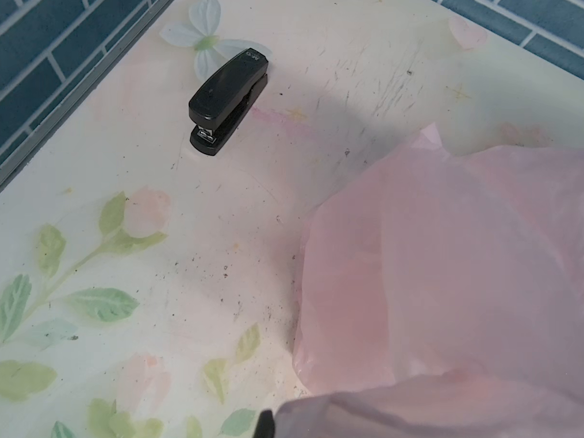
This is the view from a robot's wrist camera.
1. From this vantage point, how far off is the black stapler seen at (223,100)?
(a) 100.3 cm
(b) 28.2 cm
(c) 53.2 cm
b
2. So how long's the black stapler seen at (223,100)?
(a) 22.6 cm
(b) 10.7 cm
b
